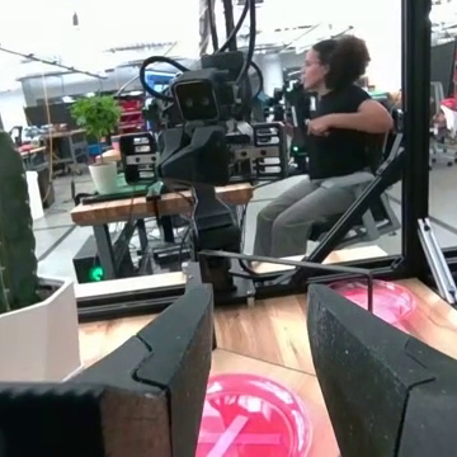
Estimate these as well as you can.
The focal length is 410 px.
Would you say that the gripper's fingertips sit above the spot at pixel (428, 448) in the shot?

yes

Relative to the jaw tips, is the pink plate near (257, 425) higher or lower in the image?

lower

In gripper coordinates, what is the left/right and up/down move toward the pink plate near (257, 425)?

right by 1.8cm, down by 25.5cm

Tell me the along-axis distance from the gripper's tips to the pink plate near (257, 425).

21.1cm

